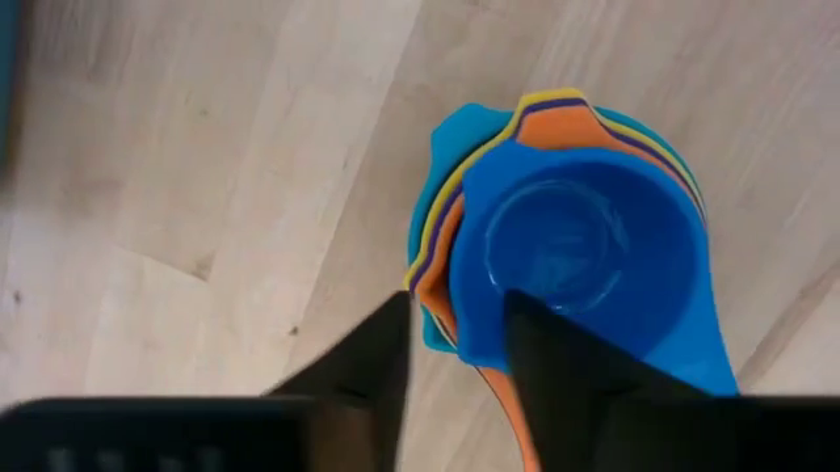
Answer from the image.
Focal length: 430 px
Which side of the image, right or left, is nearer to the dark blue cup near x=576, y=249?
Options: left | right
right

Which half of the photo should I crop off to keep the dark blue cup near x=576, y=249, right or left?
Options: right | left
left

